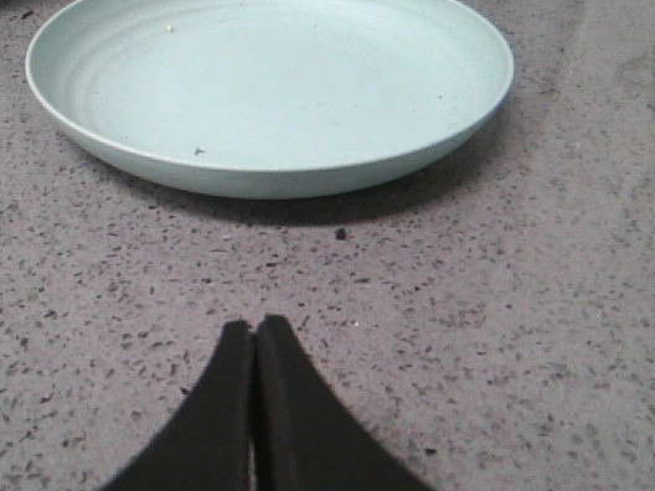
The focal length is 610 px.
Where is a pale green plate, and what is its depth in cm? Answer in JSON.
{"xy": [259, 78], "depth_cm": 28.2}
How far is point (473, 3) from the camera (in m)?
0.37
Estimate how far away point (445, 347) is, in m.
0.17
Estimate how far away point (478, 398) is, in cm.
15.4
